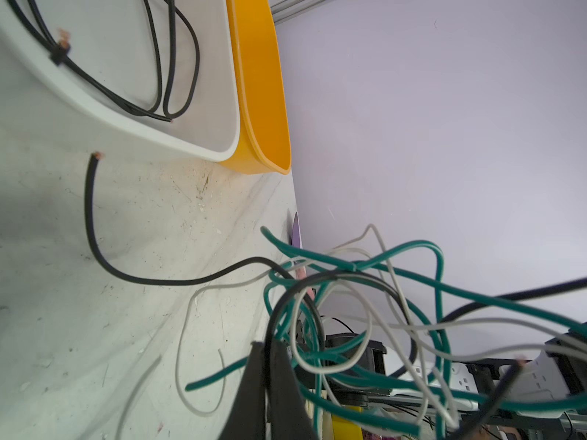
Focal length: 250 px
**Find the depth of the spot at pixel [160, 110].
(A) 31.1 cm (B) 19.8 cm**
B

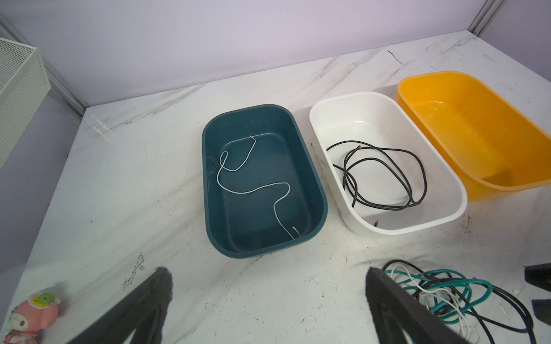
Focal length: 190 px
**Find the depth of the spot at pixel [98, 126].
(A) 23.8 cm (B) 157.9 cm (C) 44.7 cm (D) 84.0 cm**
C

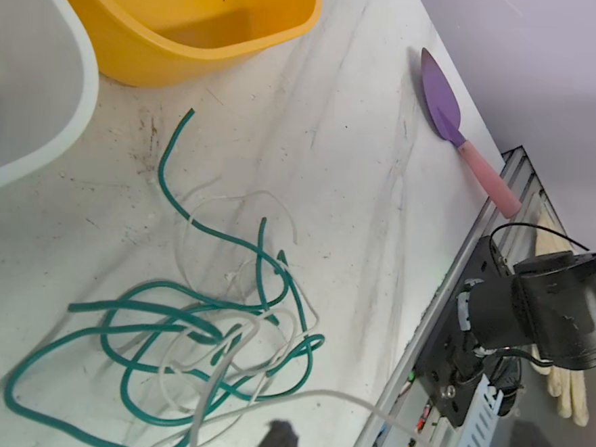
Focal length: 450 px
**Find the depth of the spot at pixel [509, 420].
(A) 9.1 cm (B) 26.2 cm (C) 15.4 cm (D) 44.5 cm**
D

